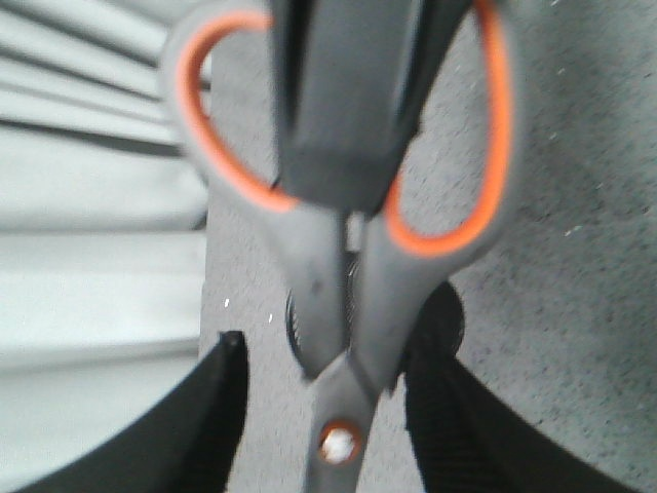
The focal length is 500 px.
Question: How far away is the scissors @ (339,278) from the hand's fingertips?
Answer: It's 25 millimetres.

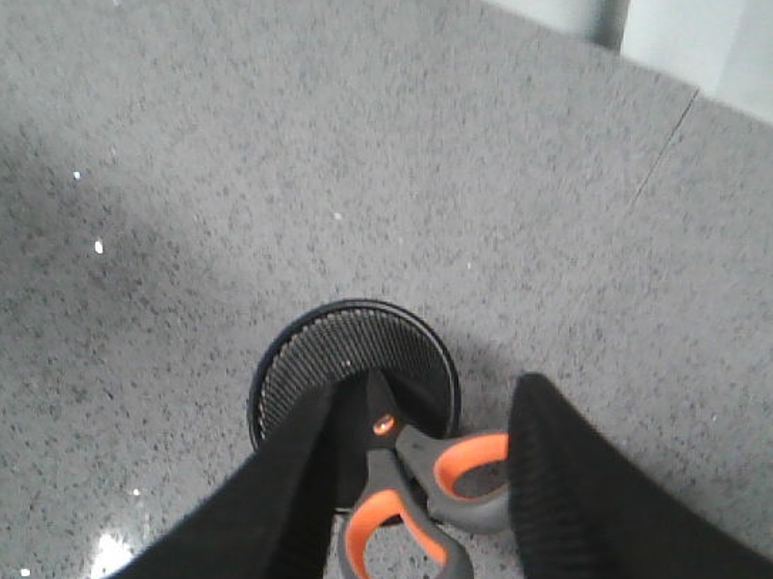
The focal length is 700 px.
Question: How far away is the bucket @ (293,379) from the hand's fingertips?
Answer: It's 209 millimetres.

